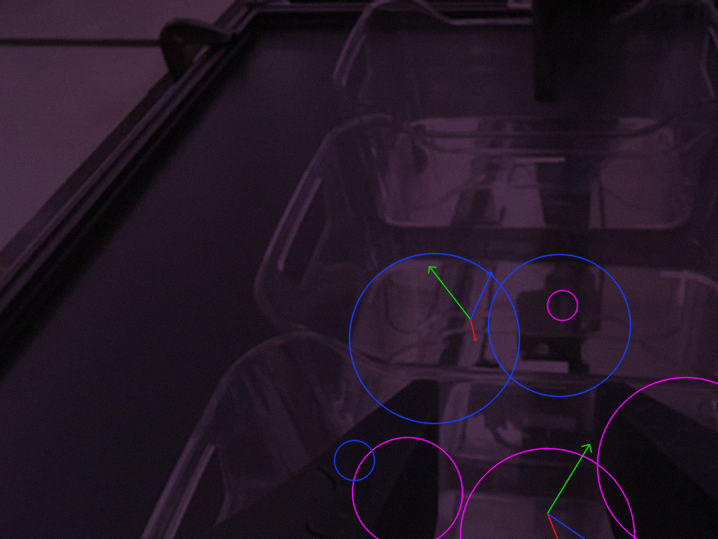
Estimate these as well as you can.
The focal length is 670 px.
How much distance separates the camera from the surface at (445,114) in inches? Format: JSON {"result_in": 23.4}
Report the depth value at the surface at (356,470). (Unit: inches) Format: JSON {"result_in": 2.8}
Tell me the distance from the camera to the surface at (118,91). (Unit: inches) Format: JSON {"result_in": 110.9}
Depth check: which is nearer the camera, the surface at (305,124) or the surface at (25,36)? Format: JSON {"result": "surface at (305,124)"}
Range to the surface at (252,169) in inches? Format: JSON {"result_in": 22.5}
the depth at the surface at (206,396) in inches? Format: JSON {"result_in": 15.7}
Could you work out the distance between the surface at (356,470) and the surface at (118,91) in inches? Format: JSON {"result_in": 117.5}
